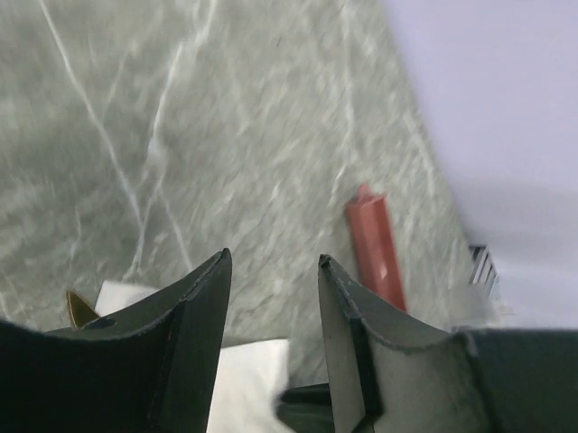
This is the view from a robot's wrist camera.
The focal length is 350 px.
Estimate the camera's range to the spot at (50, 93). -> 18.9 cm
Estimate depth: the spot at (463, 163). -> 55.4 cm
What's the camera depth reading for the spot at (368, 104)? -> 40.4 cm
